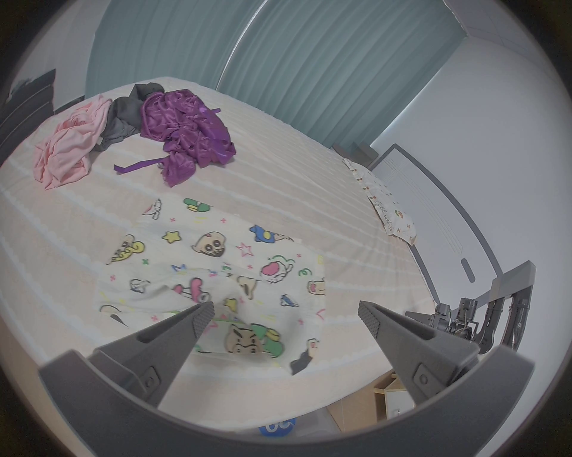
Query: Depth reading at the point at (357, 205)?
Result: ~27.5 inches
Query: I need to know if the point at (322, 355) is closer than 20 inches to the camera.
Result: Yes
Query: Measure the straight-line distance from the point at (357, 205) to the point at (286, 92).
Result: ~46.6 inches
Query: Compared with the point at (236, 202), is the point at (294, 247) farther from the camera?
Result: No
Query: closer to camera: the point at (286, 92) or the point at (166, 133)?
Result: The point at (166, 133)
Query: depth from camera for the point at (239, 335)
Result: ~6.1 inches
